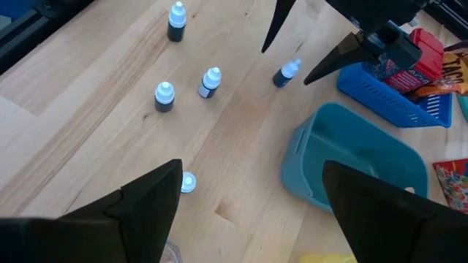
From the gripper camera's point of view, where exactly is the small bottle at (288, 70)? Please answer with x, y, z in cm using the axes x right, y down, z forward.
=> (6.6, -7.0, 27.9)
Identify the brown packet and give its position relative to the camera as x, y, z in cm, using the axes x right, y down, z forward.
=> (28.8, -6.1, 30.8)
